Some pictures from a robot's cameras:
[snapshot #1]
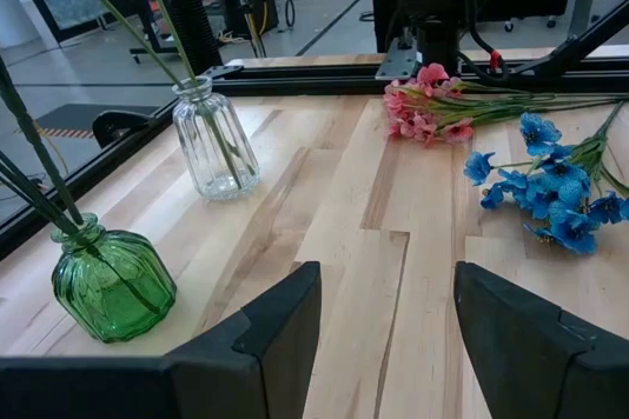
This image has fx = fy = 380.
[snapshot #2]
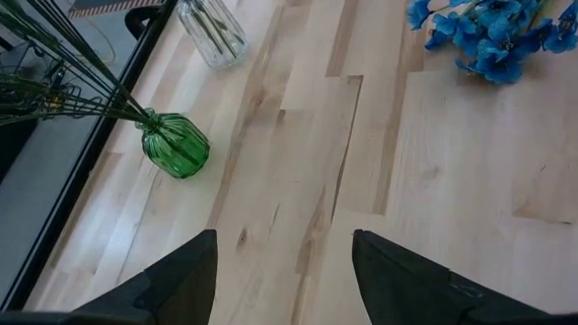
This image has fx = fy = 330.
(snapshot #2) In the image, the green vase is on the left.
